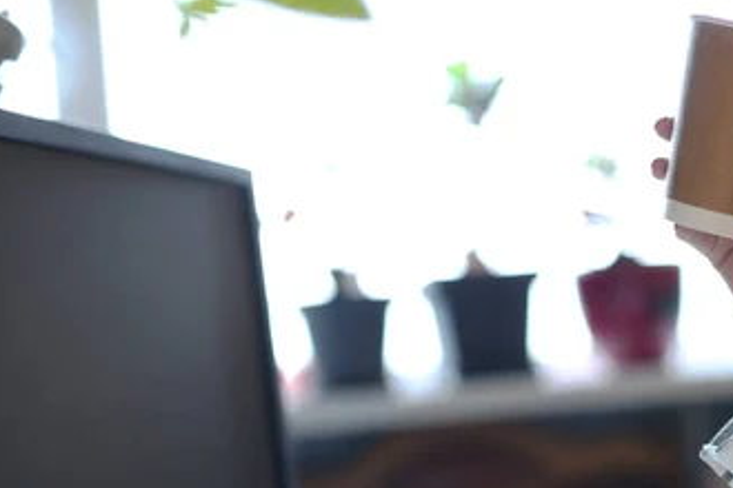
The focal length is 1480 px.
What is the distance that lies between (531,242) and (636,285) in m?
0.19

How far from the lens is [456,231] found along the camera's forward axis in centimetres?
212

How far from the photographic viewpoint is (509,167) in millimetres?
2140

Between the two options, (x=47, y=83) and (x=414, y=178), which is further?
(x=414, y=178)

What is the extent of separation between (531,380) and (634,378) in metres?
0.14

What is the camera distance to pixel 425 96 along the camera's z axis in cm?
211

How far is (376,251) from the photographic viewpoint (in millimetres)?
2112

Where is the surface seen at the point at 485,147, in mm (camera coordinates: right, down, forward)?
(172, -140, 2136)

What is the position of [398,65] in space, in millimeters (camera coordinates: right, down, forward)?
(46, -255, 2111)

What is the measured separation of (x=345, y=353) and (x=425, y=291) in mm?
146

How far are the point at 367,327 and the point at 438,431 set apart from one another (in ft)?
0.56

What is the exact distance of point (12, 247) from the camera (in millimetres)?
817

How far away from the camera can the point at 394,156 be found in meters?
2.11

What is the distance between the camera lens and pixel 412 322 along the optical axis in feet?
7.18

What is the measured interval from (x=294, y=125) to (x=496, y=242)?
13.3 inches

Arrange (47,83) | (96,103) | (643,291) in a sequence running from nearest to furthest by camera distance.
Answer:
(47,83), (96,103), (643,291)

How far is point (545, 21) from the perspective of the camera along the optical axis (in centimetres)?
219

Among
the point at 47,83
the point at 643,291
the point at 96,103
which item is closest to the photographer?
the point at 47,83

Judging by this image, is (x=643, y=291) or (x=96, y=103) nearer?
(x=96, y=103)

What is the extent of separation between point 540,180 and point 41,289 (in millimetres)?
1376

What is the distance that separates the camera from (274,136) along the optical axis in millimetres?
2061

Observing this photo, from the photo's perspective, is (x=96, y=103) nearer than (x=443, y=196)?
Yes

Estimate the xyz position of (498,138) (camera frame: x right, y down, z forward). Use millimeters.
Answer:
(192, -153, 2141)
